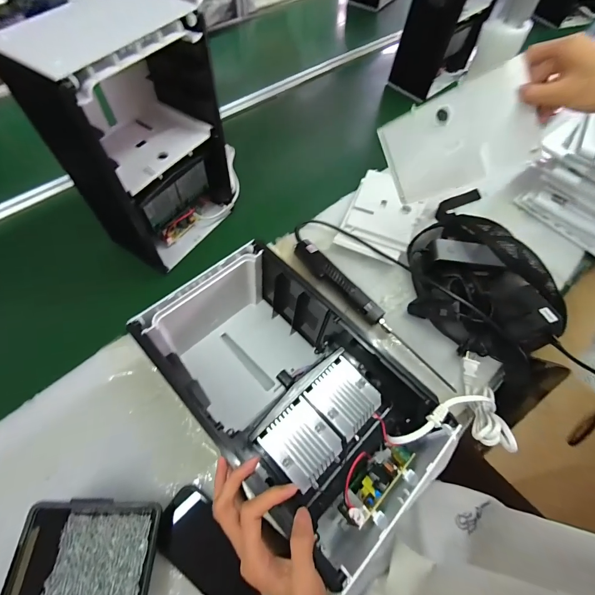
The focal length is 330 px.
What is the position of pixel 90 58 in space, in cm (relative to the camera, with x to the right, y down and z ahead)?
(-21.4, -24.8, 32.9)

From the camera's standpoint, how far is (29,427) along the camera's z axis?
0.46m

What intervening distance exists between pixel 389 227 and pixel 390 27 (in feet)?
4.02

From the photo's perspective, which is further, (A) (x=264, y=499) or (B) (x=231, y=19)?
(B) (x=231, y=19)

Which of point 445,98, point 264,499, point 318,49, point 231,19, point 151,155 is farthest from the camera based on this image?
point 318,49

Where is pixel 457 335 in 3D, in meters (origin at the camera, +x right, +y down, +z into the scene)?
(0.264, 0.061, 0.546)

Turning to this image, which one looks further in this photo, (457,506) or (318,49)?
(318,49)

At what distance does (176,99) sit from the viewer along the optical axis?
52.3 cm

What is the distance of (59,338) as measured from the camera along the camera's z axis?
1.28m

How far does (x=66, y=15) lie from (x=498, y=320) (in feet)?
2.43

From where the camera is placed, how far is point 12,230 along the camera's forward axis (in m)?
0.89

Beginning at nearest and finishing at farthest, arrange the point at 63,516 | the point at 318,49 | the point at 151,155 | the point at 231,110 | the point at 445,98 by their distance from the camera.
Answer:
the point at 63,516
the point at 445,98
the point at 151,155
the point at 231,110
the point at 318,49

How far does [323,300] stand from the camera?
430mm

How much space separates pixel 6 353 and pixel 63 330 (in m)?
0.21

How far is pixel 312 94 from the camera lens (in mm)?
1051

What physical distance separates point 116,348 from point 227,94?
123.9 centimetres

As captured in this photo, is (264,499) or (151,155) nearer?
(264,499)

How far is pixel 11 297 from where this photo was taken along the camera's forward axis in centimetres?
104.8

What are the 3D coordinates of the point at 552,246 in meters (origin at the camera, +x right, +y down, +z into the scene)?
(0.564, -0.115, 0.733)

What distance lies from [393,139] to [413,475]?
461 millimetres

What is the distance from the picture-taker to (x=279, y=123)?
0.91 meters

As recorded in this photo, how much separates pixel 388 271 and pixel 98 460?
0.55 metres

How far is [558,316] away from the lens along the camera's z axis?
19.87 inches
